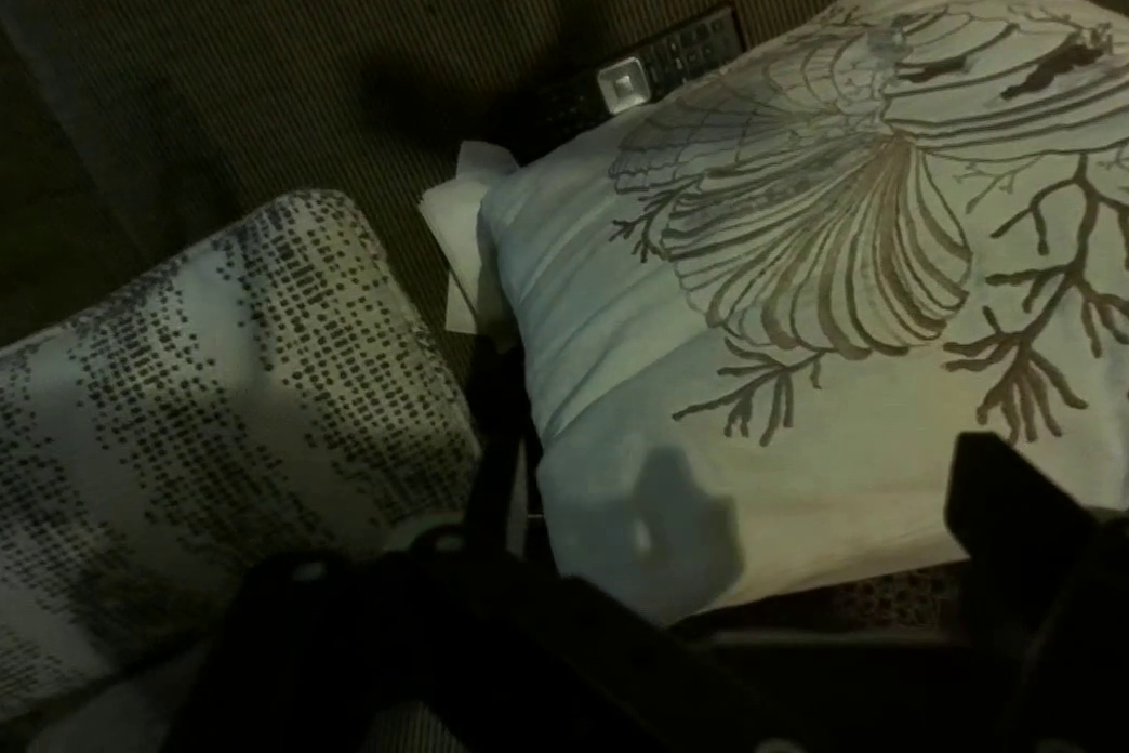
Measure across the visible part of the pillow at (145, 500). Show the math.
Actual size: about 25.3 cm
Edge pixels: (62, 325), (206, 628)
Size in pixels = sqrt((206 - 62)^2 + (628 - 325)^2) = 335 px
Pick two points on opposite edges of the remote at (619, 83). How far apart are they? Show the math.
Actual size: about 19.0 cm
Edge pixels: (515, 134), (739, 25)
Size in pixels = sqrt((739 - 515)^2 + (134 - 25)^2) = 249 px
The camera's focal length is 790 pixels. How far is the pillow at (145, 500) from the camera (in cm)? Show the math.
Depth = focal length * actual size / size in pixels = 790 * 25.3 / 335 = 59.7 cm
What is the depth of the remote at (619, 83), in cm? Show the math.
Depth = focal length * actual size / size in pixels = 790 * 19.0 / 249 = 60.3 cm
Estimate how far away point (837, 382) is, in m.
0.333
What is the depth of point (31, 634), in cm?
59.1
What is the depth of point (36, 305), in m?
0.686
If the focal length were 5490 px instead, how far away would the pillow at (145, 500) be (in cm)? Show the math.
Depth = focal length * actual size / size in pixels = 5490 * 25.3 / 335 = 414.6 cm
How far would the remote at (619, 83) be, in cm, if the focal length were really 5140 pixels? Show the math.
Depth = focal length * actual size / size in pixels = 5140 * 19.0 / 249 = 392.2 cm
